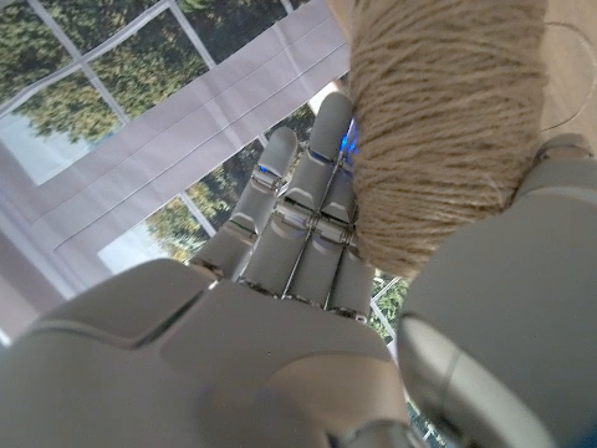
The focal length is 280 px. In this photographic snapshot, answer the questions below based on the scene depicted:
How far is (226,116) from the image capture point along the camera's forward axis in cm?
62.3

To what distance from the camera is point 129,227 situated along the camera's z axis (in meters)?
0.621

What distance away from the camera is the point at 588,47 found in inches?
9.60

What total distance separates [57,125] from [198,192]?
0.267 metres

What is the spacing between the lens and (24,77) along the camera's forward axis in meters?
0.590

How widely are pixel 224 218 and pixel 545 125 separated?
1.902ft

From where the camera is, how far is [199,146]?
2.037 ft

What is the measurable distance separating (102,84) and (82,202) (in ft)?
0.707

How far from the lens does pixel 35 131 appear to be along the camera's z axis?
0.601 m

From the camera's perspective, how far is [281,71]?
0.628 meters

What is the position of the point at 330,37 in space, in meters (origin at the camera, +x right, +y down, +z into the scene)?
(0.076, -0.385, 0.631)

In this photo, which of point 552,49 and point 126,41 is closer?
point 552,49

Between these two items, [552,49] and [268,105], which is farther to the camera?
[268,105]

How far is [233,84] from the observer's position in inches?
24.48

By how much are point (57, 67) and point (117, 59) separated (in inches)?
4.00

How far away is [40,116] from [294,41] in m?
0.506

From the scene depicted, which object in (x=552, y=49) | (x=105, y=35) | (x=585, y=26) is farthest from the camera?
(x=105, y=35)

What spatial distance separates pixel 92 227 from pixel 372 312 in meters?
0.630

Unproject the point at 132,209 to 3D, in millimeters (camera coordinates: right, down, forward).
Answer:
(-332, -25, 620)

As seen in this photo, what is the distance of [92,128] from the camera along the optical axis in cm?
60.5

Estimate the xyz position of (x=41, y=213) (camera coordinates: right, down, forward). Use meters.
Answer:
(-0.486, -0.017, 0.608)

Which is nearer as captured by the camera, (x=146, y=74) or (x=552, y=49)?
(x=552, y=49)

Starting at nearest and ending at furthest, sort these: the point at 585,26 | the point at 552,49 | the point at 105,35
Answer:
the point at 585,26
the point at 552,49
the point at 105,35
